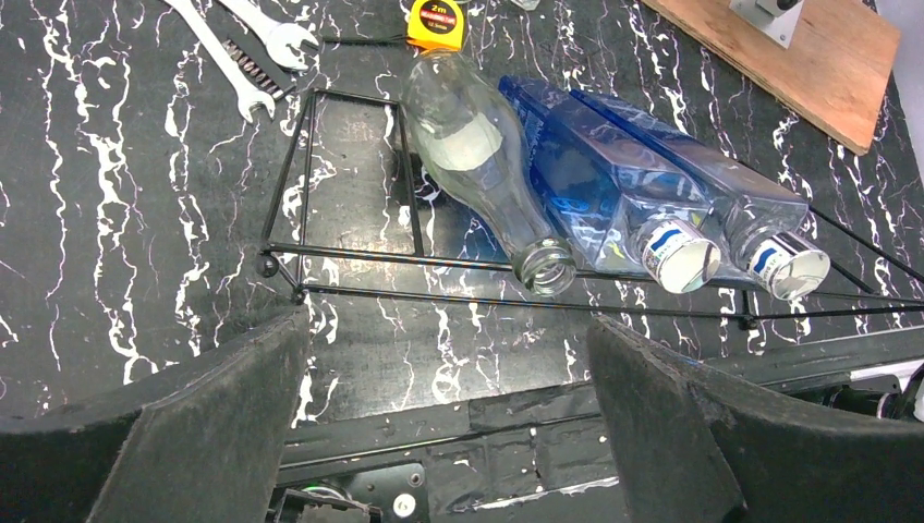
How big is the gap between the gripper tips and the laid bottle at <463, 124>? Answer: Around 0.218 m
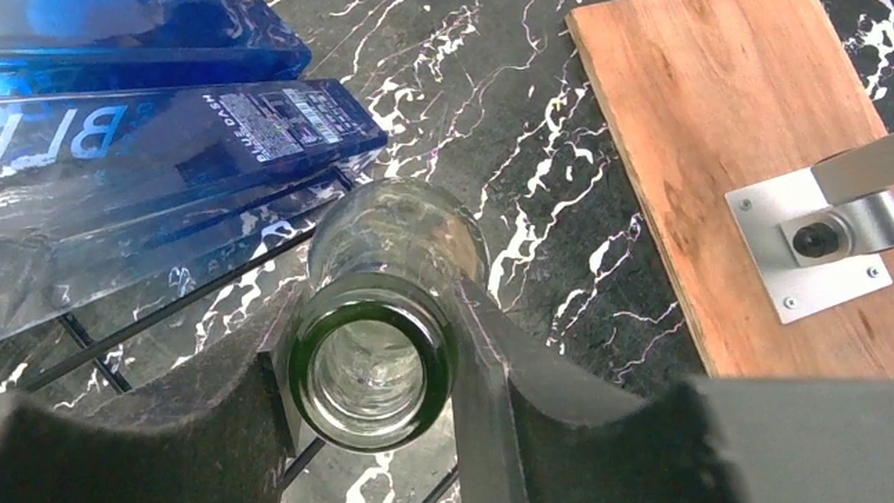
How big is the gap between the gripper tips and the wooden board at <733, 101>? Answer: Around 0.426 m
